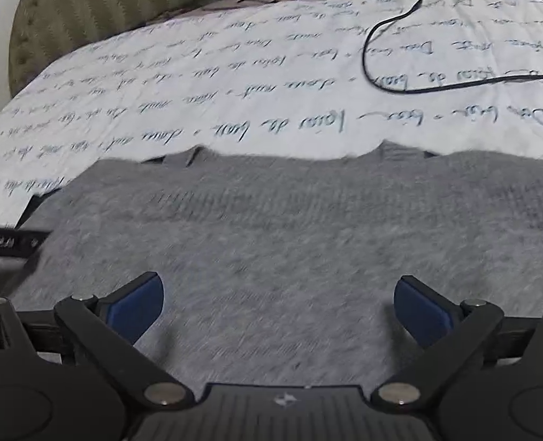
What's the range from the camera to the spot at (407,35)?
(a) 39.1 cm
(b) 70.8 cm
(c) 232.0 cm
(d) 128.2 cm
a
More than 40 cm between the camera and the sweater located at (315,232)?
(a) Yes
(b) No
b
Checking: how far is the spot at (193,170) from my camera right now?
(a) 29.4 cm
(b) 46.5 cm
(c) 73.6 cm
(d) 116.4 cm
a
